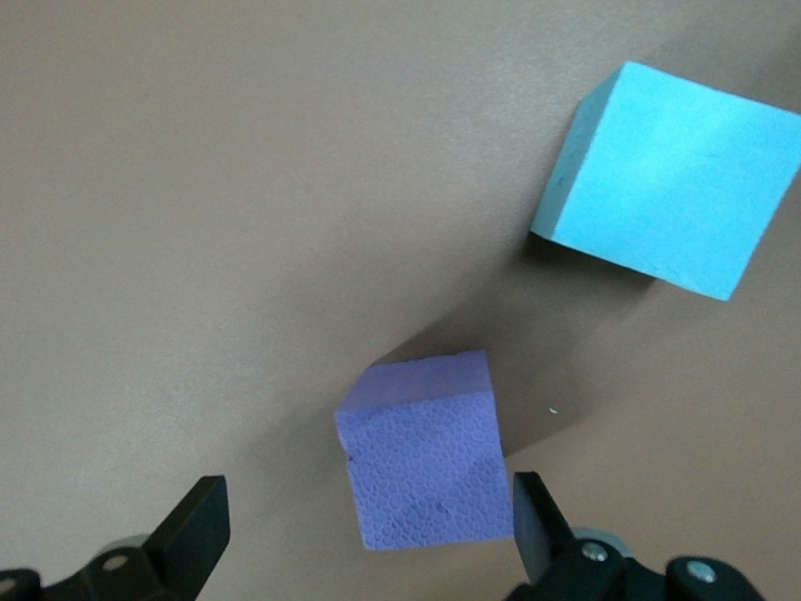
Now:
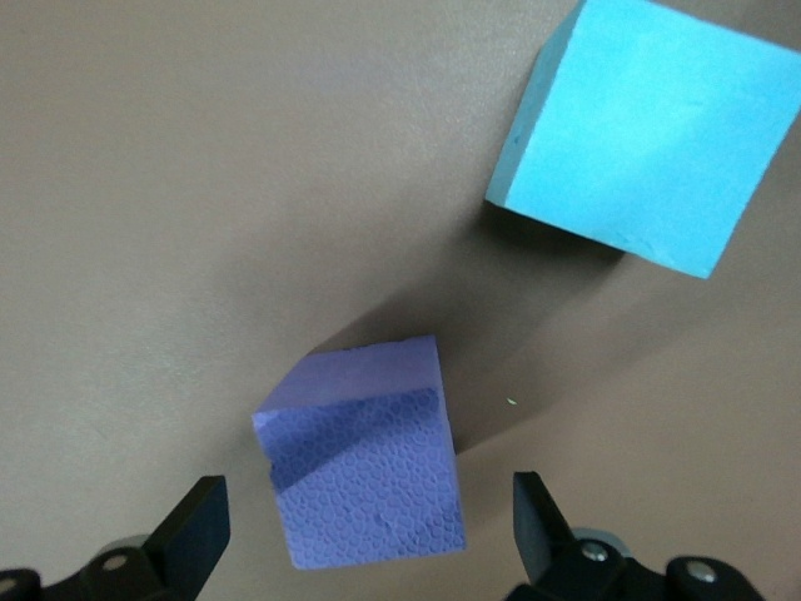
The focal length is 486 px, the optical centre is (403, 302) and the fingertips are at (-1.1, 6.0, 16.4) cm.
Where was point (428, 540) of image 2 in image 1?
[483, 526]
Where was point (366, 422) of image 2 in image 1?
[430, 421]
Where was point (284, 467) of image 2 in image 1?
[359, 459]
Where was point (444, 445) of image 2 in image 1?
[499, 441]
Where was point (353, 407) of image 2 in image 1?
[419, 408]
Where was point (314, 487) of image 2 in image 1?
[385, 477]
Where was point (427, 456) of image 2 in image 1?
[483, 451]
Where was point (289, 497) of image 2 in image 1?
[363, 485]
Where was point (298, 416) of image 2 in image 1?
[372, 415]
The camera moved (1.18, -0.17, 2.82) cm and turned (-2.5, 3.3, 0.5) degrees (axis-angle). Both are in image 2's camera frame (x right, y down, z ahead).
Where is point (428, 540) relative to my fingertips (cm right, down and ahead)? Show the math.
Same point in image 1: (483, 526)
Lens distortion: small
Corrected for the turn = (483, 526) rotated by (2.5, -3.3, -0.5) degrees = (455, 499)
Shift in y = 499 - 540 = -41 px
Pixels from centre = 499 - 302 = 197 px
Depth = (focal length * move down - pixels from centre * move ahead) / shift = (486 * (-0.17) - 197 * 2.82) / (-41) = (-82.62 - 555.54) / (-41) = -638.16 / (-41) = 15.6 cm
Right of the camera = (x - centre x) * depth / focal length = (428 - 403) * 15.6 / 486 = 0.8 cm
Down from the camera = (y - centre y) * depth / focal length = (540 - 302) * 15.6 / 486 = 7.6 cm
Offset = (right, down, depth) - fingertips = (0.8, 7.6, 15.6) - (-1.1, 6.0, 16.4) = (1.9, 1.6, -0.8) cm
Would closing now pinch that exact spot? maybe
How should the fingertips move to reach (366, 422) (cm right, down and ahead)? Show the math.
Same point in image 1: (430, 421)
Lens distortion: small
Corrected for the turn = (430, 421) rotated by (2.5, -3.3, -0.5) degrees = (403, 398)
Shift in x = 403 - 366 = 37 px
Pixels from centre = 403 - 403 = 0 px
Depth = (focal length * move right - pixels from centre * move ahead) / shift = (486 * 1.18 - 0 * 2.82) / 37 = (573.48 - 0) / 37 = 573.48 / 37 = 15.5 cm
Right of the camera = (x - centre x) * depth / focal length = (366 - 403) * 15.5 / 486 = -1.2 cm
Down from the camera = (y - centre y) * depth / focal length = (422 - 302) * 15.5 / 486 = 3.8 cm
Offset = (right, down, depth) - fingertips = (-1.2, 3.8, 15.5) - (-1.1, 6.0, 16.4) = (-0.1, -2.2, -0.9) cm
Would closing now pinch that exact spot? no
